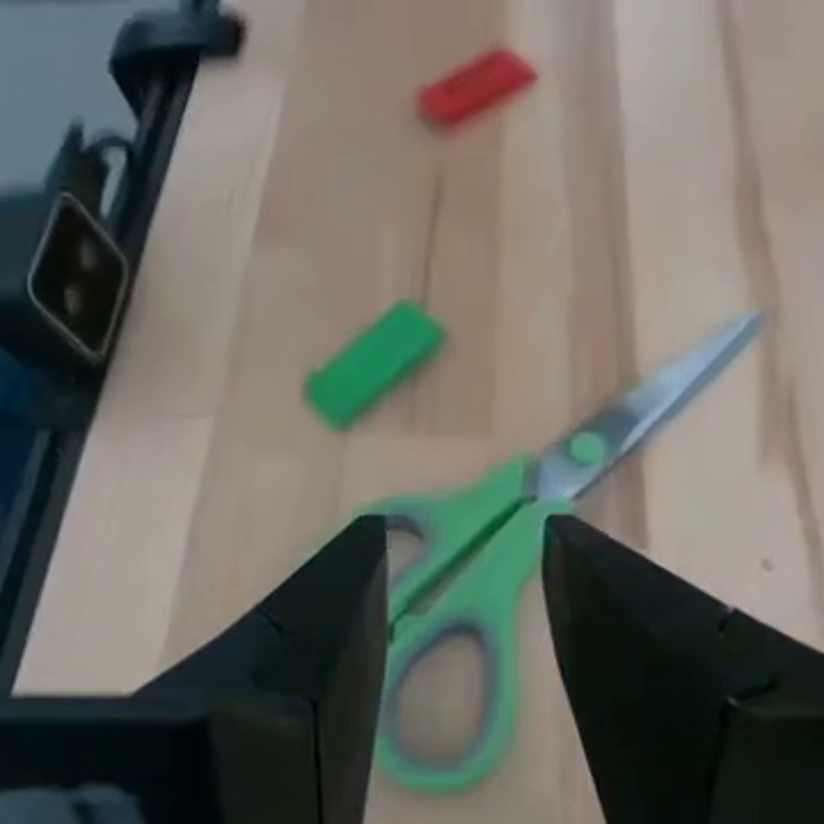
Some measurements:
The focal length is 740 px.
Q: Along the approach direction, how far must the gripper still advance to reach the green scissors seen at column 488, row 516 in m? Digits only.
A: 0.097
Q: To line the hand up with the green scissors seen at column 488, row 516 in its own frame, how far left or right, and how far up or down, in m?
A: right by 0.017, down by 0.048
